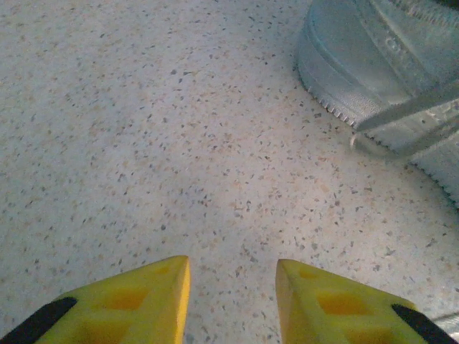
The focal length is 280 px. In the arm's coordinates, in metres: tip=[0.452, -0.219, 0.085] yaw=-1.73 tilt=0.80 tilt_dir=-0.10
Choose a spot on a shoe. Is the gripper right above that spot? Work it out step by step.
Shoe: at (370, 54)
Where the gripper would land: (242, 271)
Gap right in the image ≈ 0.064 m
Gap up in the image ≈ 0.098 m
Image right, in the arm's axes = (cos(yaw), sin(yaw)) = (cos(-1.73), sin(-1.73)) = (-0.159, -0.987)
Image up, in the arm's axes = (-sin(yaw), cos(yaw)) = (0.987, -0.159)
Move = gap right * image right + gap up * image up = 0.064 * (-0.159, -0.987) + 0.098 * (0.987, -0.159) = (0.087, -0.079) m
Goal = tip + move = (0.452, -0.219) + (0.087, -0.079) = (0.539, -0.298) m
Length of the move = sqrt(0.087^2 + (-0.079)^2) = 0.118 m
Lined up (within 0.02 m)? 0.118 >= 0.02, so no
